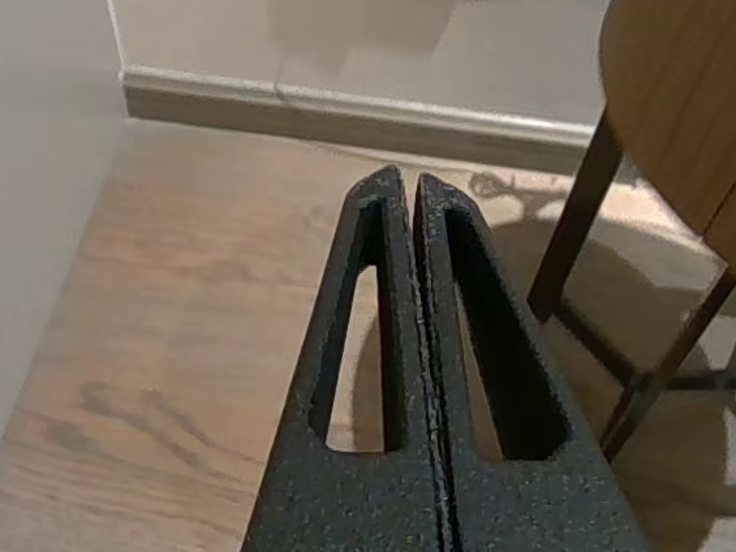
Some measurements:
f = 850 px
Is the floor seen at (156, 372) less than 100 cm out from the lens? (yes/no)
Yes.
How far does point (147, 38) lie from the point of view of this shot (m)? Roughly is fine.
0.92
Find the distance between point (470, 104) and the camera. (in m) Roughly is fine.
0.94
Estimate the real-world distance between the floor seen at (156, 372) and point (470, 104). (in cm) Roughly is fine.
45
